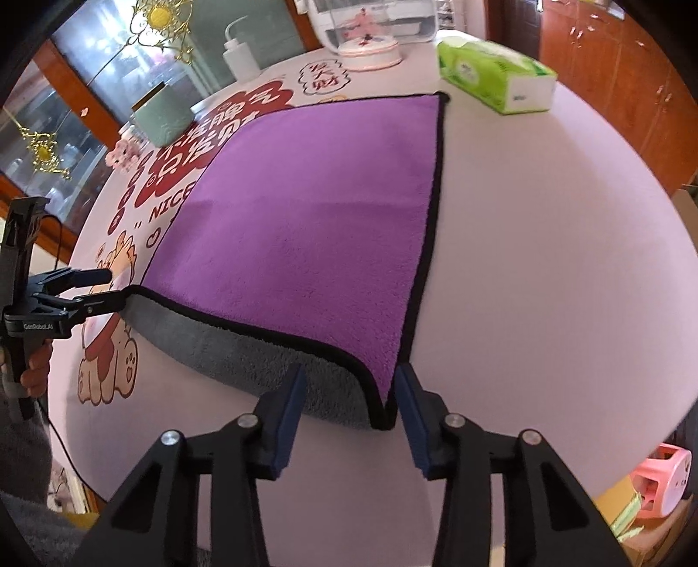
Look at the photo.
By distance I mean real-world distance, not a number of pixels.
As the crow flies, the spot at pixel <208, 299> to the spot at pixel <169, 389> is 8.9 cm.
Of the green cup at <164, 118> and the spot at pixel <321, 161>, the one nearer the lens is the spot at pixel <321, 161>.
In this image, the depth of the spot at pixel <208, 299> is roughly 20.1 cm.
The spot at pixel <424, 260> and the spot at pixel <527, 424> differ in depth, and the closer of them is the spot at pixel <527, 424>.
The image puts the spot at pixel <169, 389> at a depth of 18.5 cm.
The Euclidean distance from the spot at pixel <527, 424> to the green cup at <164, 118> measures 68.6 cm.
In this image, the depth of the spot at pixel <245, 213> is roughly 22.8 cm.
